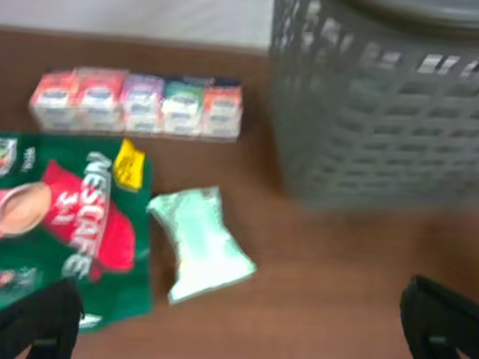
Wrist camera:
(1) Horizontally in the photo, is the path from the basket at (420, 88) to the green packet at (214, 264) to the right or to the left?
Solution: left
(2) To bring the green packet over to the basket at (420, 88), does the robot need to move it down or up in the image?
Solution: up
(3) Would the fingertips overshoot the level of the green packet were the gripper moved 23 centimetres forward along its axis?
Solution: yes
